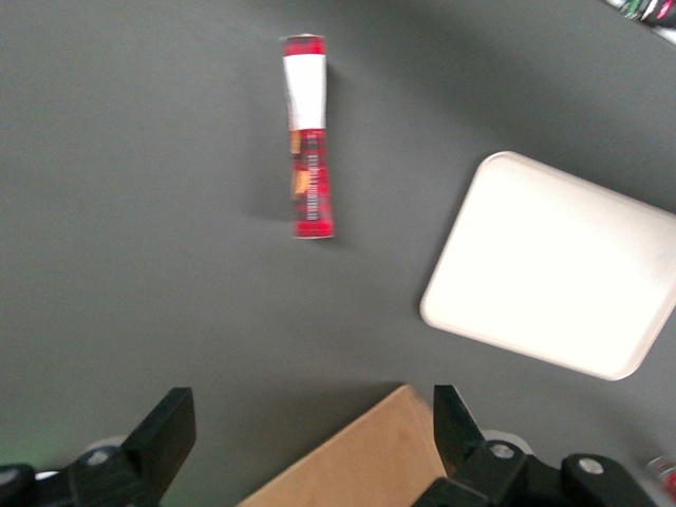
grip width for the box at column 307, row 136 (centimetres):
4.0
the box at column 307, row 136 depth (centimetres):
43.4
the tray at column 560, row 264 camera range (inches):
23.8
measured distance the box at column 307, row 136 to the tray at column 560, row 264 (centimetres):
42.1
